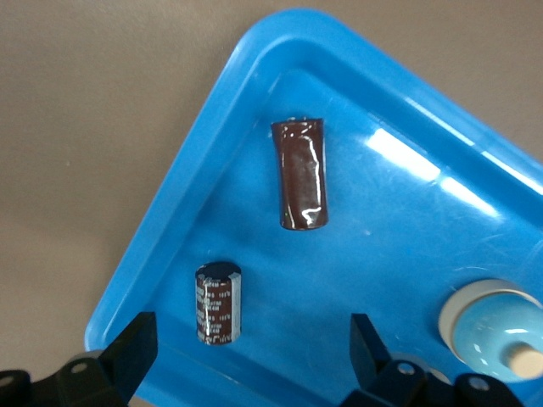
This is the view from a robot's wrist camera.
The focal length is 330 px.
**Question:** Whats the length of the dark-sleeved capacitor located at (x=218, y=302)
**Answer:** Around 5.2cm

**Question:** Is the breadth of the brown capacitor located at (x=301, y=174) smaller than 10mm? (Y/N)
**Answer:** N

